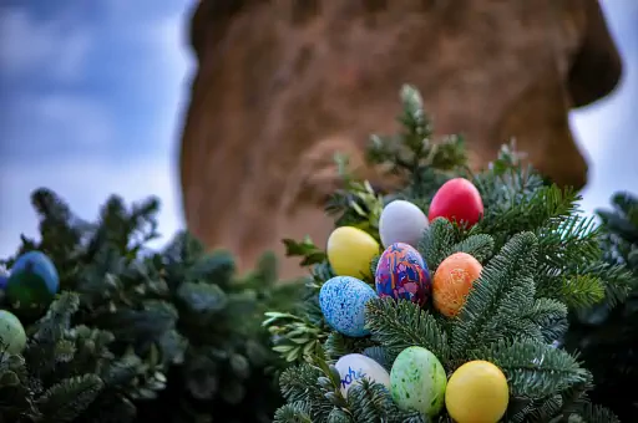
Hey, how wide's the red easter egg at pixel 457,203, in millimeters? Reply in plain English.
In reality, the red easter egg at pixel 457,203 is 47 millimeters wide.

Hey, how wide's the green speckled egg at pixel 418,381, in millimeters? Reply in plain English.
In reality, the green speckled egg at pixel 418,381 is 43 millimeters wide.

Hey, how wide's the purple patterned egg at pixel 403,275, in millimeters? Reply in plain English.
In reality, the purple patterned egg at pixel 403,275 is 48 millimeters wide.

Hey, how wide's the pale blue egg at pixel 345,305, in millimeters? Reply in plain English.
In reality, the pale blue egg at pixel 345,305 is 49 millimeters wide.

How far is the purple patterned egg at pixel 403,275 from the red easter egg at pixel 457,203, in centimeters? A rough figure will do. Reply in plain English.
The 3D distance between the purple patterned egg at pixel 403,275 and the red easter egg at pixel 457,203 comes to 12 centimeters.

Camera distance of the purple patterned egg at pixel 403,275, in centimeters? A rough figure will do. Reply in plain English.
In this image, the depth of the purple patterned egg at pixel 403,275 is roughly 88 centimeters.

